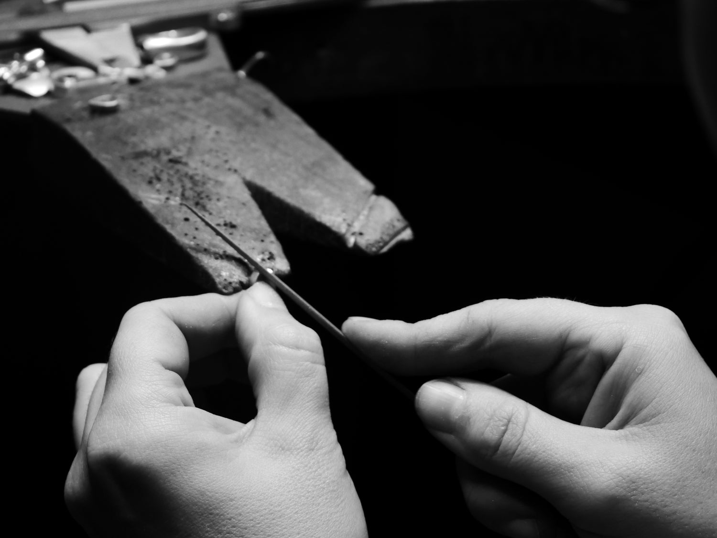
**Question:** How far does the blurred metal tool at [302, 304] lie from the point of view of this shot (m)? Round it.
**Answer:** 0.31 m.

